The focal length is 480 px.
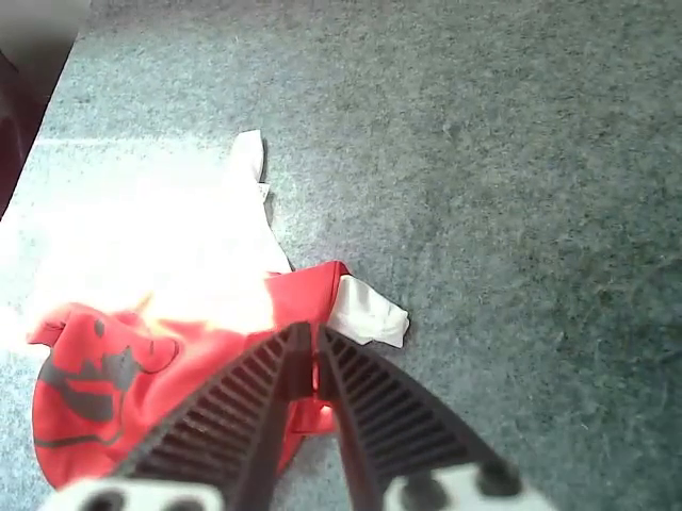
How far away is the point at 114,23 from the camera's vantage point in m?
0.496

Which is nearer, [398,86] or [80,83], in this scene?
[398,86]

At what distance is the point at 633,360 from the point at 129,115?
1.419ft

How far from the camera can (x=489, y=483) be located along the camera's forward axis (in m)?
0.076

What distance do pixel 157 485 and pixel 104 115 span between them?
1.476ft

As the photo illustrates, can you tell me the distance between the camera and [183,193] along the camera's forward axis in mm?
387

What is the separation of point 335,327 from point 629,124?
0.221 m

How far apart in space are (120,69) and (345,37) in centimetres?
22.7

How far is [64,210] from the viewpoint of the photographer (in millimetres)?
422

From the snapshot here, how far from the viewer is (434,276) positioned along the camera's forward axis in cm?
30.2

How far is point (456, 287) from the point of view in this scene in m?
0.296

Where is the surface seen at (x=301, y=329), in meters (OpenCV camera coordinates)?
(-0.011, 0.020, 0.133)

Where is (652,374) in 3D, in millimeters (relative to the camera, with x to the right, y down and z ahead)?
(163, 61, 250)

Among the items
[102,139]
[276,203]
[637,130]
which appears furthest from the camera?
[102,139]

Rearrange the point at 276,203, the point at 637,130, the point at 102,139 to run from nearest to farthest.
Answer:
the point at 637,130 < the point at 276,203 < the point at 102,139

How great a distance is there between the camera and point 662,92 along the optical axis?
11.78 inches

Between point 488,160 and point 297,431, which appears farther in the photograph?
point 488,160

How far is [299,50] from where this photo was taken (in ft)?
1.324

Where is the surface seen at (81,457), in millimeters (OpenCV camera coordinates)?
(-153, 119, 286)

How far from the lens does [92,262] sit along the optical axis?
39.1cm

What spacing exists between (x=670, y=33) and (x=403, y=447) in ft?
1.154

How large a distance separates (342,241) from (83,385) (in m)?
0.178
